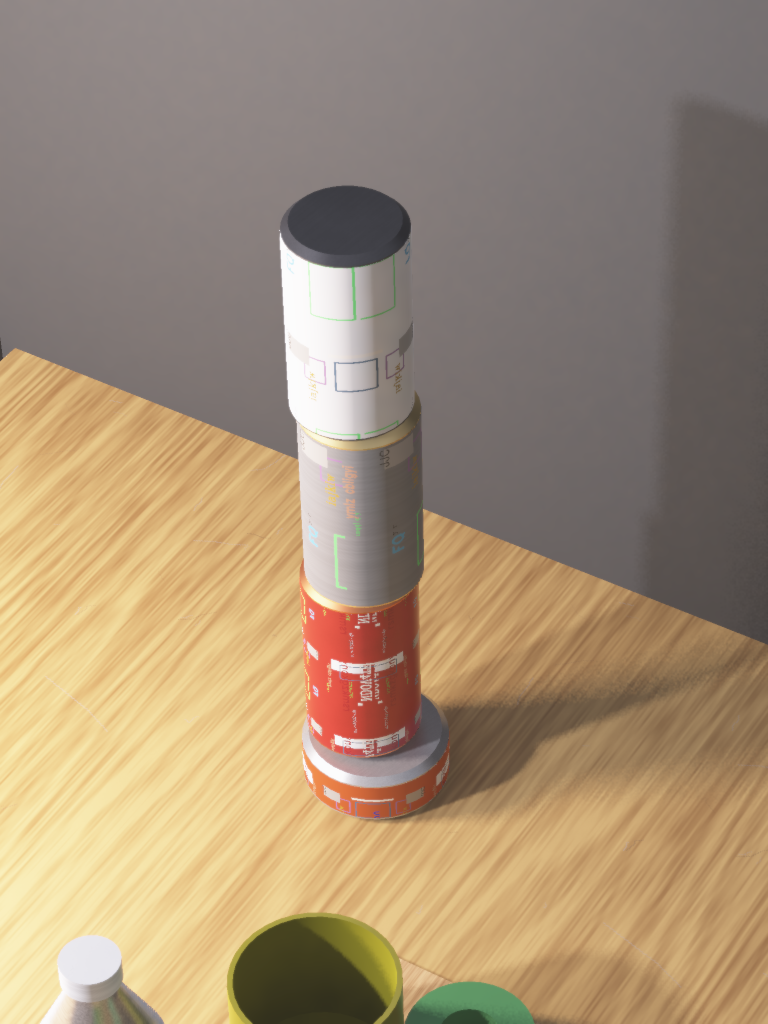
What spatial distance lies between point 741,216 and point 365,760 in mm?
375

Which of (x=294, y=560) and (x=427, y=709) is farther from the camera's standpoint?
(x=294, y=560)

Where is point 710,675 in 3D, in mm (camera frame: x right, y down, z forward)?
(196, 98, 1979)

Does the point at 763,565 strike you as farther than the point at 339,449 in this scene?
Yes

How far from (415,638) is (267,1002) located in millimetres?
223

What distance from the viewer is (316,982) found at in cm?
176.8

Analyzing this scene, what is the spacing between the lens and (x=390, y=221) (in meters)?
1.66

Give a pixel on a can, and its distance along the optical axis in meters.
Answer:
(361, 672), 1.835 meters

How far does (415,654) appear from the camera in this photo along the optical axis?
1854 mm

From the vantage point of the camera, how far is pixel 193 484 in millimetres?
2117

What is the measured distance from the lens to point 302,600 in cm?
183.0

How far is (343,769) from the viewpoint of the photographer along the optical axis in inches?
74.00

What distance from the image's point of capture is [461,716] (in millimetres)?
1958

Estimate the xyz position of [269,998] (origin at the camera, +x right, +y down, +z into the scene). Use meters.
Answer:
(-0.061, 0.260, 1.762)

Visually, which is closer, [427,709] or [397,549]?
[397,549]

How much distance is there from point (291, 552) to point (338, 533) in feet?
1.01

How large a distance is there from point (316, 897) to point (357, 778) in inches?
2.84

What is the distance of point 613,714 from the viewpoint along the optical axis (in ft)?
6.42
